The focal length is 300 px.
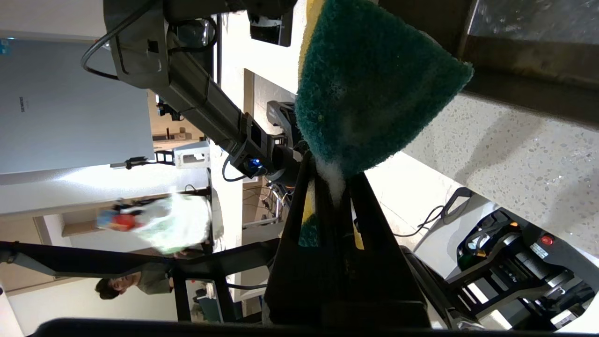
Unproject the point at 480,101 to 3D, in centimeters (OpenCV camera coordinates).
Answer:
(19.7, -7.4, 32.6)

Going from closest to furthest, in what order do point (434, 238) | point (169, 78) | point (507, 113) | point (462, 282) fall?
point (507, 113) → point (169, 78) → point (462, 282) → point (434, 238)

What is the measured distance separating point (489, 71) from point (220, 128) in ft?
1.549

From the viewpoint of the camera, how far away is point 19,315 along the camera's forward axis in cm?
285.9

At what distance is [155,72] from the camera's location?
14.40 inches

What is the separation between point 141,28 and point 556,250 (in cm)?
108.2

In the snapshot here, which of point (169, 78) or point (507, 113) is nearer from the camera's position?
point (507, 113)

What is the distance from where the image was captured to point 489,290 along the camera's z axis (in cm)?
88.6

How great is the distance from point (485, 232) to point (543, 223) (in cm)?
81.7

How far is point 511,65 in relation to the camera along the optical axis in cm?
48.8

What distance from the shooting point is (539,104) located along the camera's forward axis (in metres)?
0.299

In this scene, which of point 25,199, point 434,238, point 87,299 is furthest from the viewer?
point 87,299

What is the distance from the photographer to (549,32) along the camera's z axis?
0.437 metres

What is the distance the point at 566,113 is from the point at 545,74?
24.2cm

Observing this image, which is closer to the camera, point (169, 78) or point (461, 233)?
point (169, 78)

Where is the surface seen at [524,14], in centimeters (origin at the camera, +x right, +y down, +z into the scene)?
(34.7, -24.0, 46.1)

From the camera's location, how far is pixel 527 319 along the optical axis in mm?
940

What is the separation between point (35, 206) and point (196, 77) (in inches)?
119.52

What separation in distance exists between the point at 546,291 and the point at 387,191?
916 millimetres

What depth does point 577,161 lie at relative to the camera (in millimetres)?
259

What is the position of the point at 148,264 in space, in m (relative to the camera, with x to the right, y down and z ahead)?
(-0.144, 0.089, 0.283)

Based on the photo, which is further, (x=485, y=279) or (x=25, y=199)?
(x=25, y=199)

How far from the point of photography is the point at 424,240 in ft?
3.972
